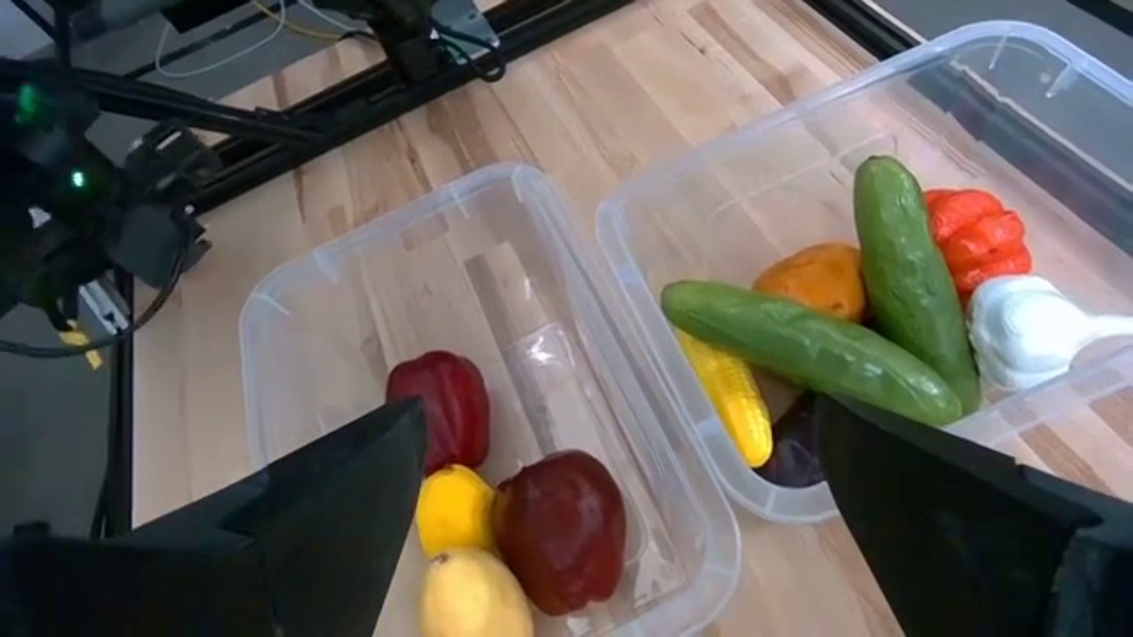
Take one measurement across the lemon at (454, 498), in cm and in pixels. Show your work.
True size ~ 4.8 cm
Edges: (454, 466), (454, 547)
Apparent size = 547 - 466 = 81 px
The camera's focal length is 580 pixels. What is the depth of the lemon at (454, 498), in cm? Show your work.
Depth = focal length * true size / apparent size = 580 * 4.8 / 81 = 34.4 cm
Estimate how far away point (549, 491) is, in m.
0.312
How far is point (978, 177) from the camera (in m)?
0.425
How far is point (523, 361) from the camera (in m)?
0.434
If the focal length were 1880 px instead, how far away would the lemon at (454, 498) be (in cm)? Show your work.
Depth = focal length * true size / apparent size = 1880 * 4.8 / 81 = 111.4 cm
